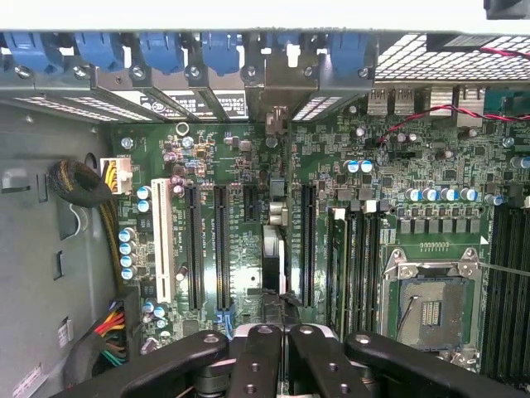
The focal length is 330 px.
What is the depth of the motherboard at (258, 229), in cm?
24.3
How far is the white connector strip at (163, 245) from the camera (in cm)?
22.9
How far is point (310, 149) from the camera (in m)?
0.230
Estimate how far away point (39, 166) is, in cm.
16.0
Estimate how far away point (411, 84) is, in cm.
19.3
